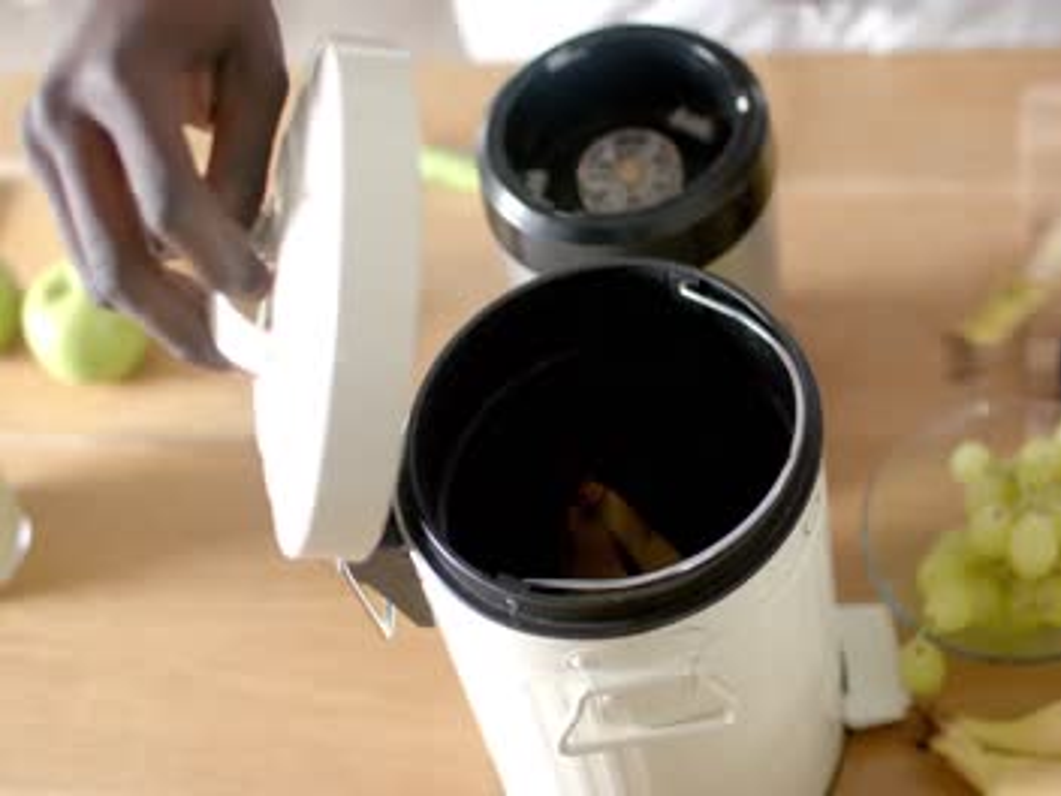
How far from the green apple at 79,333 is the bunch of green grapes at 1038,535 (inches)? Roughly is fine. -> 19 in
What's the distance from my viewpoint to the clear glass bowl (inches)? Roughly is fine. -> 47 in
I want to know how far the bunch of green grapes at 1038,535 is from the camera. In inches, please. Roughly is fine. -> 43 in
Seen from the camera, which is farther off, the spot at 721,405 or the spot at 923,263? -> The spot at 923,263
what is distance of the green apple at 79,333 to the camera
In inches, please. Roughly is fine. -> 49 in
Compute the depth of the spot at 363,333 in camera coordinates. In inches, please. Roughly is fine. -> 35 in
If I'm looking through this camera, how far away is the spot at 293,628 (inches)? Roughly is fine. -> 47 in
